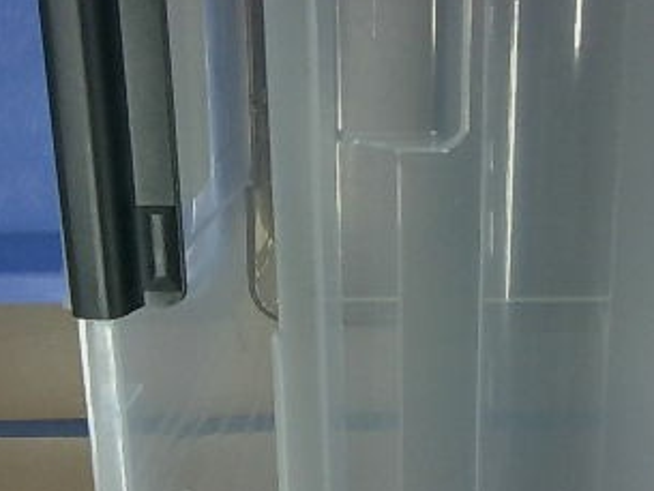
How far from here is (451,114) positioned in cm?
43.7

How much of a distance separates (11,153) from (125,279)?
19.1 centimetres

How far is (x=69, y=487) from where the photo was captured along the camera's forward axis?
514mm

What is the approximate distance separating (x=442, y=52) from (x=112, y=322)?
0.206 meters

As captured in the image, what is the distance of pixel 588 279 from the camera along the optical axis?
460mm

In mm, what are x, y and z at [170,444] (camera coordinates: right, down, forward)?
(-52, 67, 341)

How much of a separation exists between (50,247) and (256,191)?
0.096 metres

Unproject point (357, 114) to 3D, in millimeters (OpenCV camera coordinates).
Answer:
(13, -58, 440)

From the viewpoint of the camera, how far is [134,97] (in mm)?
275

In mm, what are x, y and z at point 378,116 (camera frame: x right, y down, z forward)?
(23, -57, 439)

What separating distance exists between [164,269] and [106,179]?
0.032 m

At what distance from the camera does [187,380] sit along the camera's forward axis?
35.8cm

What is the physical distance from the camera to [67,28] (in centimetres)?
26.3

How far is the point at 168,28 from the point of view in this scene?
10.64 inches

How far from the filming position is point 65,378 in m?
0.494

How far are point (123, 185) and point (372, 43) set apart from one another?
0.594ft

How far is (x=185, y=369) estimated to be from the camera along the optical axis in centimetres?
35.4
